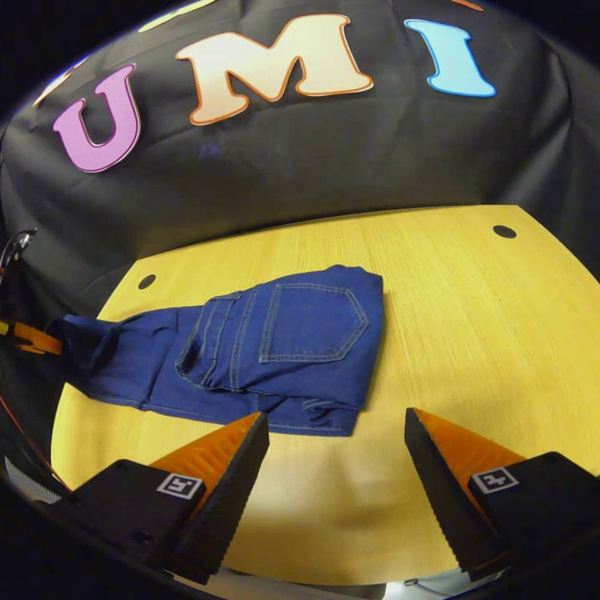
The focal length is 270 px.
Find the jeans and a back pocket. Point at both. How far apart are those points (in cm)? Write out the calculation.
Jeans: at (270, 351), depth ≈ 30.7 cm
Back pocket: at (318, 322), depth ≈ 32.0 cm
Offset across the image ≈ 6.9 cm
Depth offset = 32.0 - 30.7 = 1.3 cm
Total distance = sqrt(offset across the image^2 + depth offset^2) = sqrt(6.9^2 + 1.3^2) = 7.0 cm
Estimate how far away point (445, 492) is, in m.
0.073
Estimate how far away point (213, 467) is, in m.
0.085
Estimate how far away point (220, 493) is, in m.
0.066
